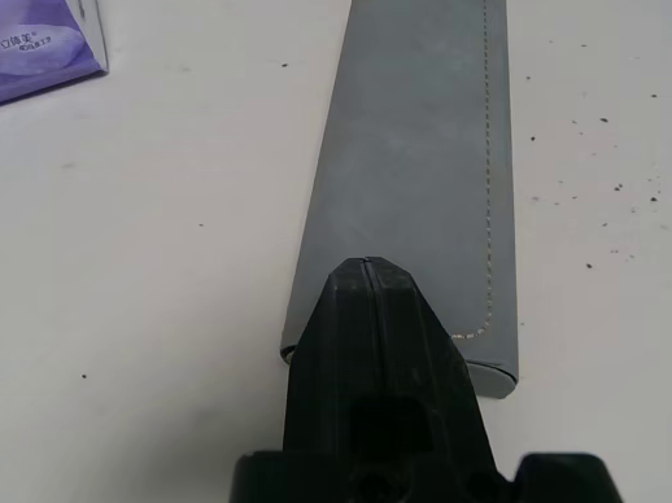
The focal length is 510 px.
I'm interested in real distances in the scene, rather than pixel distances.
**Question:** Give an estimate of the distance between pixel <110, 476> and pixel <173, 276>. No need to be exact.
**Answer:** 6 cm

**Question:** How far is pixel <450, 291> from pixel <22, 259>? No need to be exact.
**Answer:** 14 cm

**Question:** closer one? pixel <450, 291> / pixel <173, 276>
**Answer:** Pixel <450, 291>

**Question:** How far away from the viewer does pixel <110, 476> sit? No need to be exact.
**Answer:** 13 cm

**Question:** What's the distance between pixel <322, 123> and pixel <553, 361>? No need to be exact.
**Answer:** 11 cm

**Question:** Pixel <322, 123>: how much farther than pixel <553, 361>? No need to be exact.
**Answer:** 5 cm

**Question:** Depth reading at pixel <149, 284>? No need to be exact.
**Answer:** 16 cm

